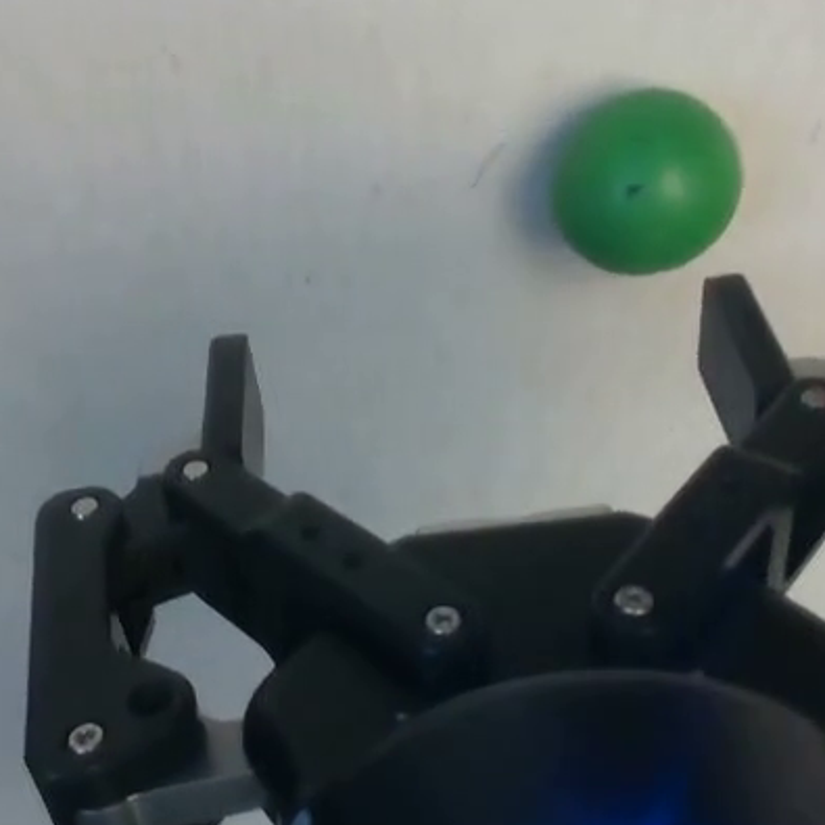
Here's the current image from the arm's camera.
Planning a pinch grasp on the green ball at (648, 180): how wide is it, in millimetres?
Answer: 44 millimetres
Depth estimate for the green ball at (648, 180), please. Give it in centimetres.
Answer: 29.2 centimetres
